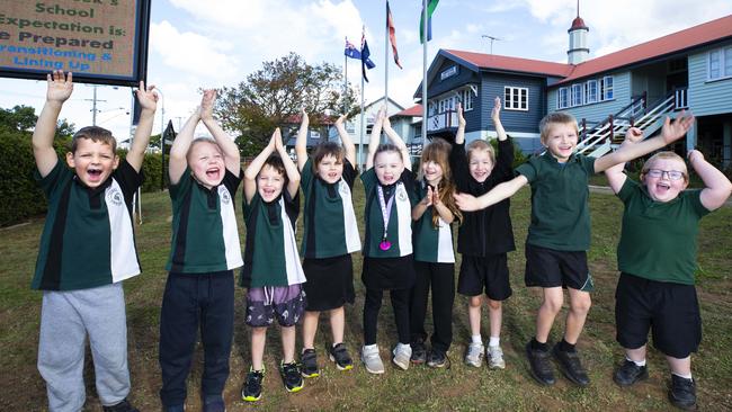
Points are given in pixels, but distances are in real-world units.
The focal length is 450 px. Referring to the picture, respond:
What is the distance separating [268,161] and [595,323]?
10.8ft

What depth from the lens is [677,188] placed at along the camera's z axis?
9.64ft

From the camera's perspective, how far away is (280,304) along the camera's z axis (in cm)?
306

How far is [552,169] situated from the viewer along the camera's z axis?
3.23m

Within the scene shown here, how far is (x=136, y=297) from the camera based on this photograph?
4.96 m

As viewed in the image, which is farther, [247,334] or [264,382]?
[247,334]

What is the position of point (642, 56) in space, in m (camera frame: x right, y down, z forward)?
(12.13, -6.55, 19.69)

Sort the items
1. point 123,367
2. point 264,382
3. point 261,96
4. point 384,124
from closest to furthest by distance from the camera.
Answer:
1. point 123,367
2. point 264,382
3. point 384,124
4. point 261,96

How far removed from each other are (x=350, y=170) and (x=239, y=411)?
181 cm

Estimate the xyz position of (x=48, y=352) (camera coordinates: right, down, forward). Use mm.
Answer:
(-1726, 800, 2443)

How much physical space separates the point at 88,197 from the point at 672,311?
3.64 m

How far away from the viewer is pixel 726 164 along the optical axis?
50.0 ft

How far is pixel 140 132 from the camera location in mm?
2707

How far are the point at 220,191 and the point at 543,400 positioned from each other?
8.14ft

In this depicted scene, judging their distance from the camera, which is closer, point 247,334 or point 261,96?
point 247,334

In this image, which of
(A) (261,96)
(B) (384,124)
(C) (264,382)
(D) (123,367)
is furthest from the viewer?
(A) (261,96)

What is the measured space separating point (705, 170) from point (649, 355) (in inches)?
60.9

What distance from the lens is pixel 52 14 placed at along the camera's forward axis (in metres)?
3.31

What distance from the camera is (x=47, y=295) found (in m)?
2.46

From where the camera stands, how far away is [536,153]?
66.3 feet

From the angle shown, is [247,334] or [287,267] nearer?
[287,267]

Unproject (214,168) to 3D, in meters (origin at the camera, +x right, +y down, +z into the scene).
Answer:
(-0.94, -0.23, 2.78)

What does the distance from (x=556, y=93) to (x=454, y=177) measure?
2367 centimetres
